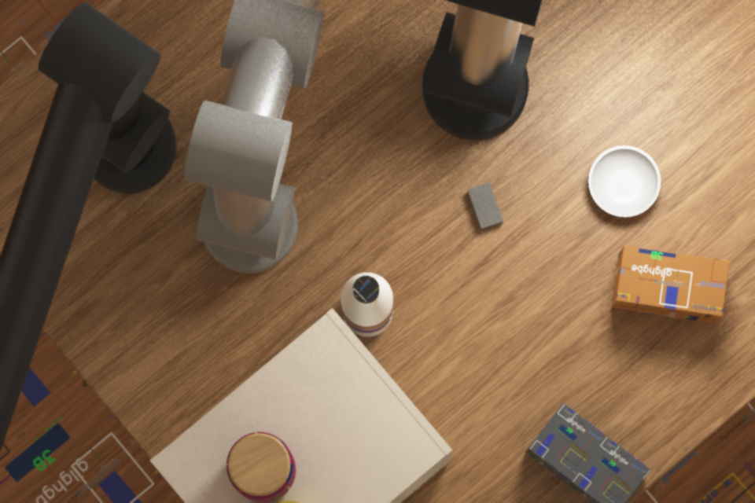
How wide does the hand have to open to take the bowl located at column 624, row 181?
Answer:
0.3 feet
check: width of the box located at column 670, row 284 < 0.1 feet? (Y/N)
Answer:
N
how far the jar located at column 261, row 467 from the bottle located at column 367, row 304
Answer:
0.9 feet
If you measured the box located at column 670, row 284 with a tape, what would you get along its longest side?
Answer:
0.4 feet
